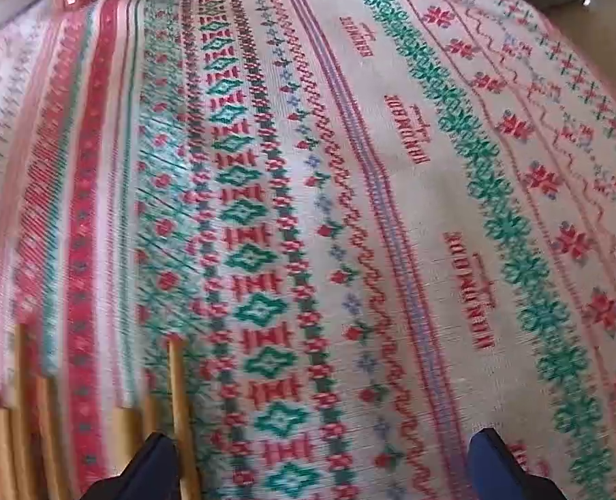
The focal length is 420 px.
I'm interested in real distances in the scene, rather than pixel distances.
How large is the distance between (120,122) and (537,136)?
0.185m

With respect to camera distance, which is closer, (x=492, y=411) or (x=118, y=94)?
(x=492, y=411)

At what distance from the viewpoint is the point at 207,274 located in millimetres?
139

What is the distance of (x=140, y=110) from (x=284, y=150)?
7.8cm

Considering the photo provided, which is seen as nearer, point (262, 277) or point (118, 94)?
point (262, 277)

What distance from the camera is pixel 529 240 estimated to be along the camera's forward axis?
0.443ft

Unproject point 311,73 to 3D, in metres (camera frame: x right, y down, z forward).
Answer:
(0.001, -0.081, 0.180)

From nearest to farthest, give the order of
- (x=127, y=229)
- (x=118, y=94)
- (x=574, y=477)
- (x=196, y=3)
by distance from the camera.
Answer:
(x=574, y=477)
(x=127, y=229)
(x=118, y=94)
(x=196, y=3)

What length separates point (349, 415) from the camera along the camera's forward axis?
0.374ft

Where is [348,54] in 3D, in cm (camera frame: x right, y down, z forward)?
(1.8, -9.4, 18.5)

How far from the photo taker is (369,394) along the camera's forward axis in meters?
0.116

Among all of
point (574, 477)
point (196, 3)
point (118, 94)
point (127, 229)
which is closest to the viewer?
point (574, 477)

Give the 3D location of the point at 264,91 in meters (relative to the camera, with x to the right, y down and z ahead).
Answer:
(-0.019, -0.071, 0.176)

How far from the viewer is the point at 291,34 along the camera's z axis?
0.196 metres

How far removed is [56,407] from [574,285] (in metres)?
0.188

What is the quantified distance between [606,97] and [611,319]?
0.125 m

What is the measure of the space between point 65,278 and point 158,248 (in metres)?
0.042

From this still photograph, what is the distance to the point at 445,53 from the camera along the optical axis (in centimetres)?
18.4

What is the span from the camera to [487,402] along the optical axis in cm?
11.1

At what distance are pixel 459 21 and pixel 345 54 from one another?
0.073m

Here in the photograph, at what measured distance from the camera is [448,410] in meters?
0.112

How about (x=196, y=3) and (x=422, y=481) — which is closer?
(x=422, y=481)

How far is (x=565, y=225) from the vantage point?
13.7cm
